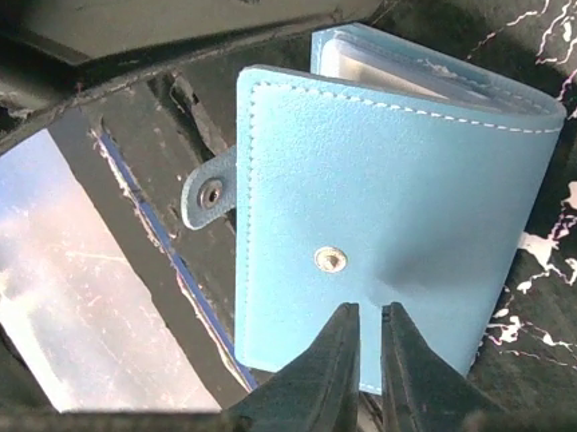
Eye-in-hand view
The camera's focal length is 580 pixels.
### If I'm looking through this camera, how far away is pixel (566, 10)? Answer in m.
0.12m

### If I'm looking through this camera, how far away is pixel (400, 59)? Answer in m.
0.13m

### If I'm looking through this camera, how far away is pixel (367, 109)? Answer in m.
0.13m

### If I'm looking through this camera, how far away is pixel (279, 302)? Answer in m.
0.17m

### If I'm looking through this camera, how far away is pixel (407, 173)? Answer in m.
0.14m

